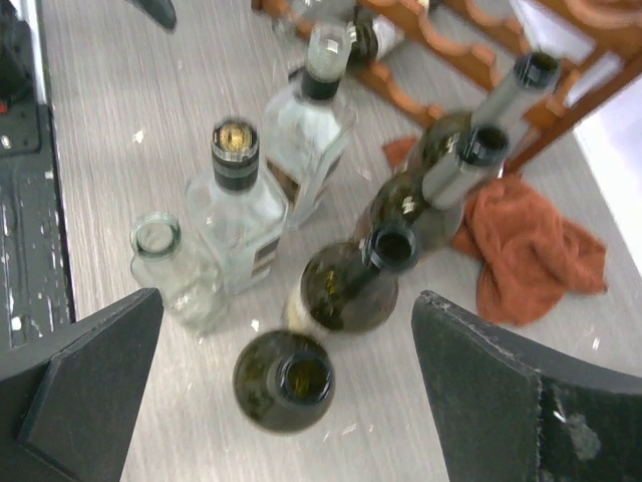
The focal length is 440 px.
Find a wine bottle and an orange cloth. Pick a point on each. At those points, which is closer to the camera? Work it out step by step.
Wine bottle: at (283, 379), depth ≈ 20.6 cm
Orange cloth: at (540, 255), depth ≈ 50.5 cm
Comparison: 20.6 < 50.5
Closer to the camera: wine bottle
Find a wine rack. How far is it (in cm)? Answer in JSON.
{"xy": [635, 29], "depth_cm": 34.6}
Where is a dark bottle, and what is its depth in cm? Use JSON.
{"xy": [419, 198], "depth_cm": 32.9}
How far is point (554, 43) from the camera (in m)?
0.66
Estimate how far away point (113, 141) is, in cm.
54.8
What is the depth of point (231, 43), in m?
0.61
